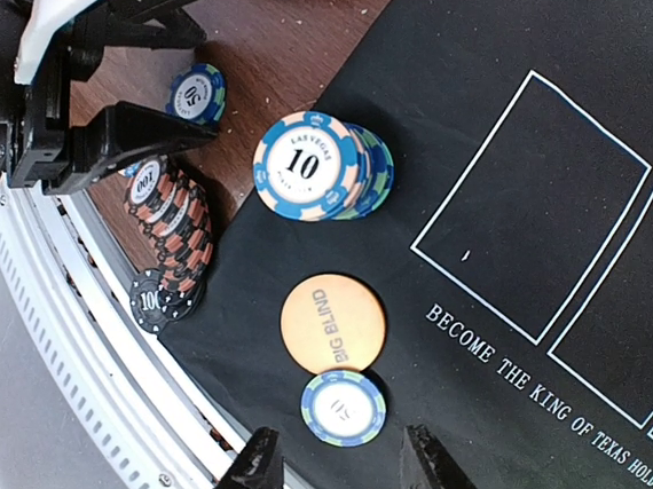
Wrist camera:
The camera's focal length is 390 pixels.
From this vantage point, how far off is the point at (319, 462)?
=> Approximately 17.3 centimetres
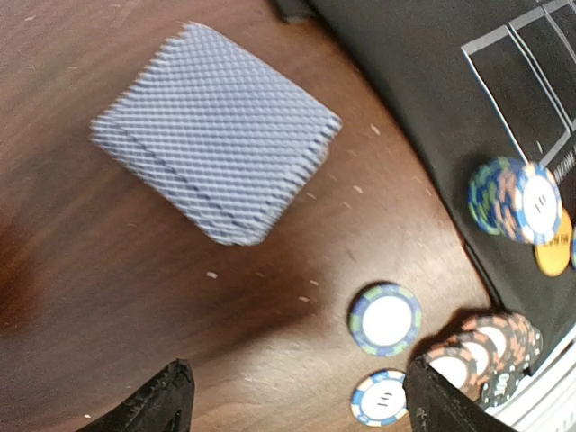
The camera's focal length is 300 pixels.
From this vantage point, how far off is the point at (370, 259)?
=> Approximately 15.5 centimetres
